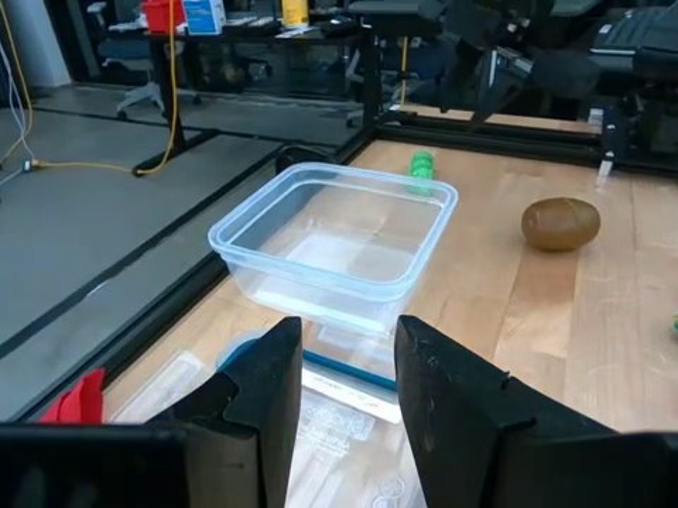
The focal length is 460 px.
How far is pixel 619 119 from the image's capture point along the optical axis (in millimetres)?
646

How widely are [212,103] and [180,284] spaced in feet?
12.059

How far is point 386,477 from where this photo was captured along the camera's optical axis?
0.249 meters

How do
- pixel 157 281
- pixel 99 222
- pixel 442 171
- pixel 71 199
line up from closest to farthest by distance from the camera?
pixel 442 171
pixel 157 281
pixel 99 222
pixel 71 199

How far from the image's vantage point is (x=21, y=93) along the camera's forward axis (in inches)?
142.75

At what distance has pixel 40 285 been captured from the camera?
5.797ft

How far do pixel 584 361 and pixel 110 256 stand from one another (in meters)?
1.982

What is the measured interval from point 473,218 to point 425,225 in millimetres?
87

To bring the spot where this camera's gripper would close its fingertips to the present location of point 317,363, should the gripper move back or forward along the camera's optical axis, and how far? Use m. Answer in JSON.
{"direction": "forward", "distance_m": 0.216}

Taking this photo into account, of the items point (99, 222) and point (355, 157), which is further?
point (99, 222)

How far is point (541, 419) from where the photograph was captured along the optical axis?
0.204 feet

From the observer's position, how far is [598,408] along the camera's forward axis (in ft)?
0.972

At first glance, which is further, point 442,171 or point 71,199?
point 71,199

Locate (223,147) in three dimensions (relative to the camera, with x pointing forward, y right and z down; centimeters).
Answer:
(292.5, -74.9, -69.1)

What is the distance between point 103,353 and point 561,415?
33.3 cm

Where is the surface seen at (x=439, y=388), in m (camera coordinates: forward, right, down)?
(0.079, 0.017, 0.023)

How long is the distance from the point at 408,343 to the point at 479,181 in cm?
51.5

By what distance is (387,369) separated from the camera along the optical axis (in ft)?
1.057

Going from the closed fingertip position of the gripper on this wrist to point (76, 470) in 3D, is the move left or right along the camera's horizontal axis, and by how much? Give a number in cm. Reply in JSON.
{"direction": "left", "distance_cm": 2.3}

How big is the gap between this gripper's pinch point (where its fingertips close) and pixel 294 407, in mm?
26

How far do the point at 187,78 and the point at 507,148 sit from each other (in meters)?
3.718

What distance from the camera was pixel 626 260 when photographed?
0.428 metres

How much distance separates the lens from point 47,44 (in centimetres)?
408.3

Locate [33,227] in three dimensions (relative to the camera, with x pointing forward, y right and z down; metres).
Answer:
(2.151, -1.512, -0.130)

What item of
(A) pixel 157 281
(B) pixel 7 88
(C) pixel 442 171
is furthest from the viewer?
(B) pixel 7 88

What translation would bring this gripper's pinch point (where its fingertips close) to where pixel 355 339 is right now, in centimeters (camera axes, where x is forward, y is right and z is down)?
(23.7, 0.9, 4.4)

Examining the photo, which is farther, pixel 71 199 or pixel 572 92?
pixel 71 199
